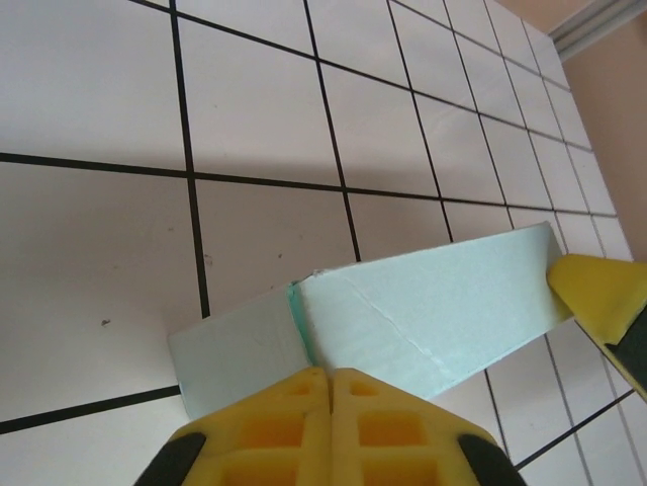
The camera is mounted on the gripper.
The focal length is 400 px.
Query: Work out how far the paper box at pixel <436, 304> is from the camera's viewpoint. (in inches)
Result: approximately 5.0 inches
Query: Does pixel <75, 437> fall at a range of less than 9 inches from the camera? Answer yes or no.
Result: yes
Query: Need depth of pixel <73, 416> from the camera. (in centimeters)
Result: approximately 14.5 centimeters
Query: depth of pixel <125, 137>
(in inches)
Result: approximately 7.4 inches
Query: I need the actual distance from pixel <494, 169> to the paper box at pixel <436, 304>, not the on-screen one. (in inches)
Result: approximately 12.0 inches
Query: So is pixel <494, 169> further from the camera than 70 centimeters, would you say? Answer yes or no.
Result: no
